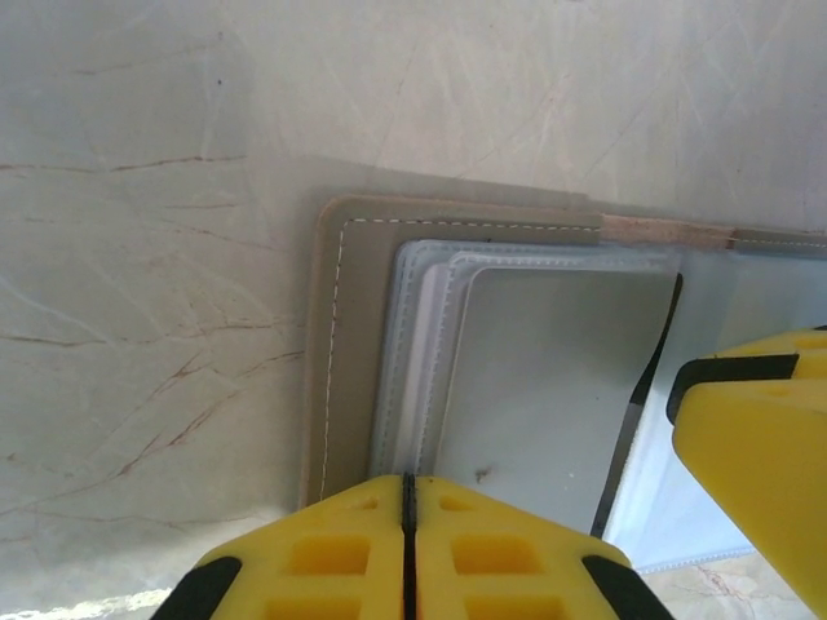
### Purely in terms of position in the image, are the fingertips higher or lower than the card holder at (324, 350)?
Lower.

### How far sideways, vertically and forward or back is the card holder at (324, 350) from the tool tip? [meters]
Left by 0.015 m / up by 0.028 m / forward by 0.007 m.

